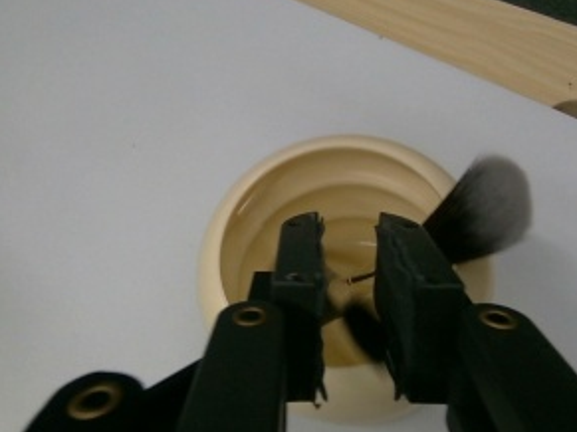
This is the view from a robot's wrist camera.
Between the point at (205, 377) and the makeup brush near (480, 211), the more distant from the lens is the makeup brush near (480, 211).
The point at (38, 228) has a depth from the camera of 12 in.
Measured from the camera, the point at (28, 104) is 14 in away.
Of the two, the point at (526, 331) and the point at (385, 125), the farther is the point at (385, 125).
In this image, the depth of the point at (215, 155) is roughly 12 in.
